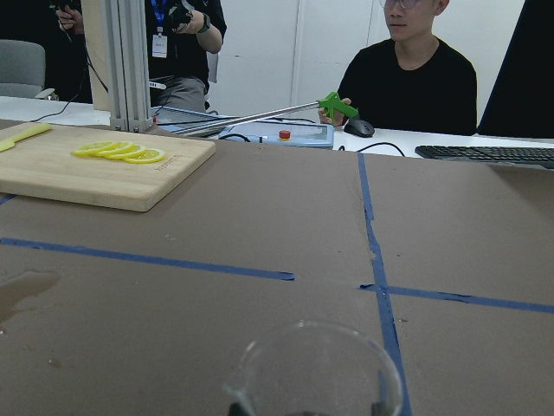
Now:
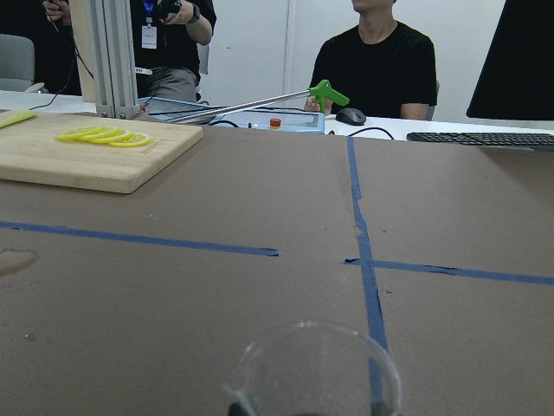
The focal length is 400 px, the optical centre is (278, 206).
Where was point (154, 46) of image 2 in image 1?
[164, 55]
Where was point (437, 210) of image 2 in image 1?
[450, 232]
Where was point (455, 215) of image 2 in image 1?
[468, 238]
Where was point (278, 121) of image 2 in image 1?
[287, 133]
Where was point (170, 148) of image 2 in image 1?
[184, 165]
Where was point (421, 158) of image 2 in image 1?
[432, 176]
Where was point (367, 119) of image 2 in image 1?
[376, 131]
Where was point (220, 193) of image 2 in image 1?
[234, 212]
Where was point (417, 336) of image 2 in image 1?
[434, 368]
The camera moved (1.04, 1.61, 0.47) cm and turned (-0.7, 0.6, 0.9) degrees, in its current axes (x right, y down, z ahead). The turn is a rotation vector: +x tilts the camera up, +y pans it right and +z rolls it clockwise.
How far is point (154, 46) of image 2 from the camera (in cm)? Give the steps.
Match in image 1: (164, 55)
Lens distortion: small
Without the rotation = (164, 55) rotated by (0.7, -0.6, -0.9) degrees = (156, 51)
Parallax in y = 51 - 46 = 5 px, too small to triangulate
Estimated depth ≈ 160.7 cm
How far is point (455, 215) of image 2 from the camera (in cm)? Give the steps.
Match in image 1: (468, 238)
Lens distortion: small
Without the rotation = (468, 238) rotated by (0.7, -0.6, -0.9) degrees = (463, 230)
Parallax in y = 230 - 215 = 15 px
Pixels from centre = 230 - 206 = 24 px
Depth = (focal length · move down - pixels from centre · move ahead) / parallax = (400 · 1.61 - 24 · 0.47) / 15 = (644 - 11.28) / 15 = 632.72 / 15 = 42.2 cm
